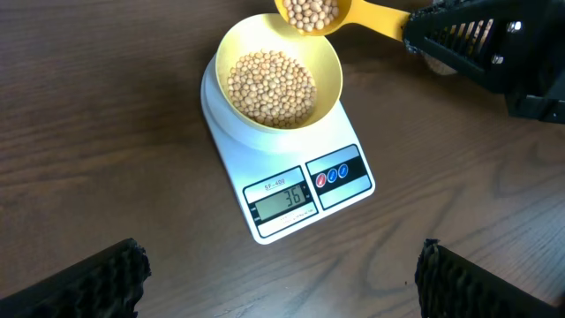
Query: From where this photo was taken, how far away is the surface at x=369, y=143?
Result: 14.2 in
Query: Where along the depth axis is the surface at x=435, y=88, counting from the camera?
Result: 16.0 in
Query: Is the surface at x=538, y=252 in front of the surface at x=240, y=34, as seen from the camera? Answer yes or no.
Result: No
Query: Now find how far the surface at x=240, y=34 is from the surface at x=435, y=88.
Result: 11.5 in
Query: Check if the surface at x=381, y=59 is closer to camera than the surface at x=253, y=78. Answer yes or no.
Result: No
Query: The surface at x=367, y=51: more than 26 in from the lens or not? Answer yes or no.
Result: No
